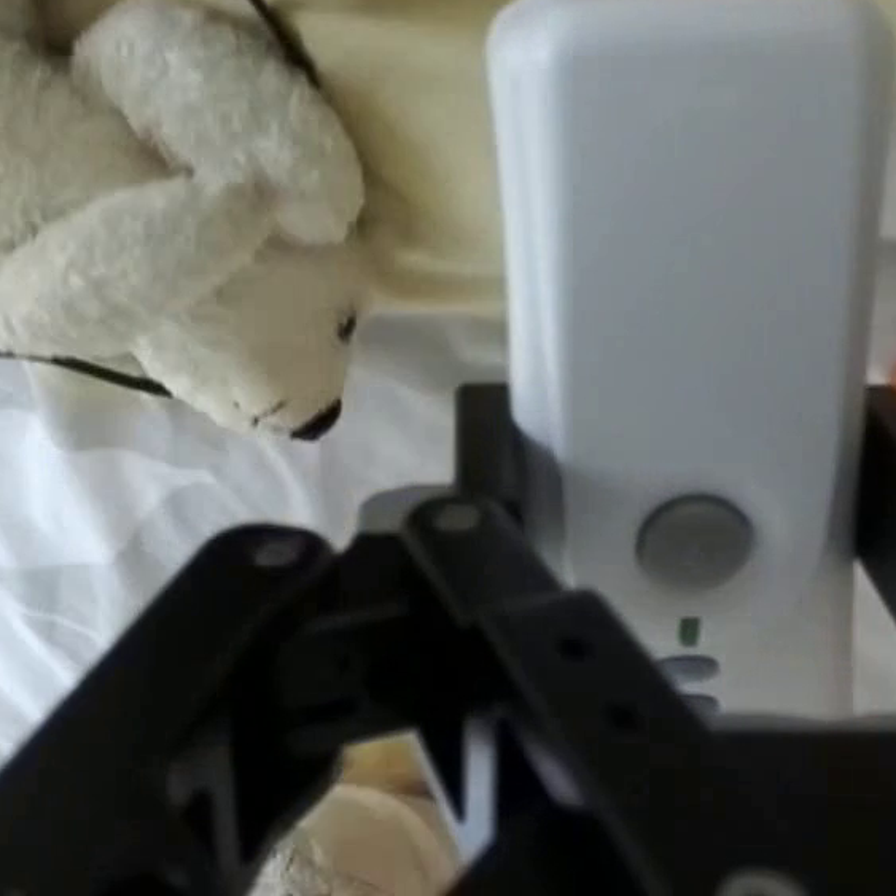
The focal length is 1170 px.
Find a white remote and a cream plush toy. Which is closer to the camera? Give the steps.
White remote: pixel (689, 81), depth ≈ 12.1 cm
Cream plush toy: pixel (102, 193), depth ≈ 25.9 cm
Compare the depths: 12.1 < 25.9
Closer: white remote
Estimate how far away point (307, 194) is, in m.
0.264
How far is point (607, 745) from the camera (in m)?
0.084
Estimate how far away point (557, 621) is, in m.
0.099
